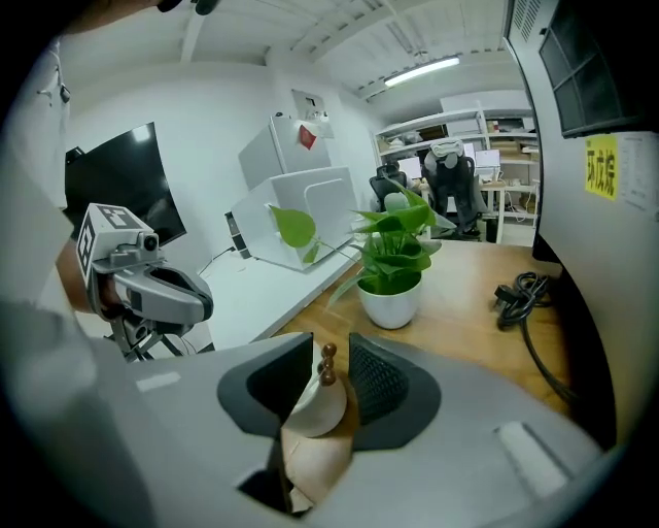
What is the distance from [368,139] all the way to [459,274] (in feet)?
9.971

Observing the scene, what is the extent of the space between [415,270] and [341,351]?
0.159 meters

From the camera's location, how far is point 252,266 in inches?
24.12

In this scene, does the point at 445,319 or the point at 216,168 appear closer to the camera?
the point at 445,319

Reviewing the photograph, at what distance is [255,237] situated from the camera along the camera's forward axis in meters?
0.541

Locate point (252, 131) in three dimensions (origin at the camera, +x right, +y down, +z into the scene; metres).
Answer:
(-0.713, -1.181, 1.096)

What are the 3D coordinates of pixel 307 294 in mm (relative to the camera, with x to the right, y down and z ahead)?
(-52, 75, 340)

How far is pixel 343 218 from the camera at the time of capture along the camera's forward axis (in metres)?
0.496

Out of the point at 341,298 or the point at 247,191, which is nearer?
the point at 341,298

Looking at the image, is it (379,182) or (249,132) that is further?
(379,182)

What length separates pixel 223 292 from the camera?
46.2 cm

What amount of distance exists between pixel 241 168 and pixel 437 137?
4.433 metres

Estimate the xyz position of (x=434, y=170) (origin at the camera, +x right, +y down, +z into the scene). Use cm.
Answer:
(93.6, -81.4, 114.5)

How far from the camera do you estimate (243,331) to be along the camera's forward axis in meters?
0.273

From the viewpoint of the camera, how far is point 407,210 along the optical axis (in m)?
0.129

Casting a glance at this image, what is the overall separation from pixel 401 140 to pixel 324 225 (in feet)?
10.506

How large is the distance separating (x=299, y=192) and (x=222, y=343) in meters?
0.378

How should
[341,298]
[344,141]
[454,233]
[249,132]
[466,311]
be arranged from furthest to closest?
1. [344,141]
2. [454,233]
3. [249,132]
4. [341,298]
5. [466,311]

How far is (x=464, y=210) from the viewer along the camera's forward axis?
118.3 centimetres

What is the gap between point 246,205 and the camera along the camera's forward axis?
46.3cm

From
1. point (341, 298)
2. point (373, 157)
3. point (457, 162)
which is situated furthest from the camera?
point (373, 157)

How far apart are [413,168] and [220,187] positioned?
2570mm

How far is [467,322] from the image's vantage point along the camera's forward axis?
0.184m
